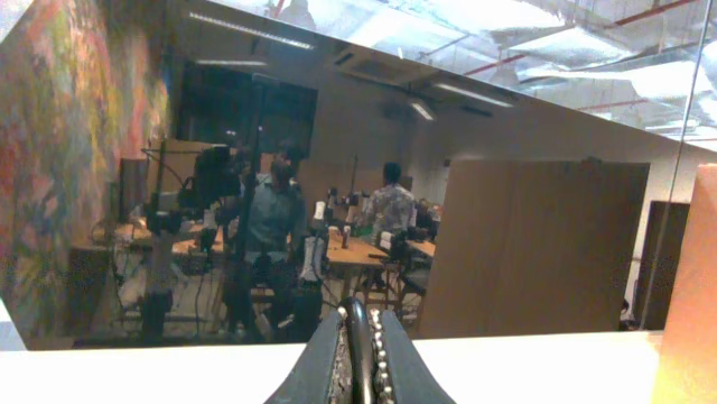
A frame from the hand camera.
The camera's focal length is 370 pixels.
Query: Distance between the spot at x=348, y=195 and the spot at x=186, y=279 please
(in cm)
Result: Measured point to point, the spot at x=348, y=195 and the spot at x=186, y=279 are 23.9 cm apart.
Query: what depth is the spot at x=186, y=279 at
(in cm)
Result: The depth of the spot at x=186, y=279 is 45.9 cm.
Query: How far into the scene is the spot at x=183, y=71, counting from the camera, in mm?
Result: The z-distance from the camera to the spot at x=183, y=71 is 426 mm.
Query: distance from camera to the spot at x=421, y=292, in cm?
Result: The spot at x=421, y=292 sits 59.1 cm from the camera.
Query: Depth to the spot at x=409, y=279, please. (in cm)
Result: The spot at x=409, y=279 lies at roughly 58.0 cm from the camera.
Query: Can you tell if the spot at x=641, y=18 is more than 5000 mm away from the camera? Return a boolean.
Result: false
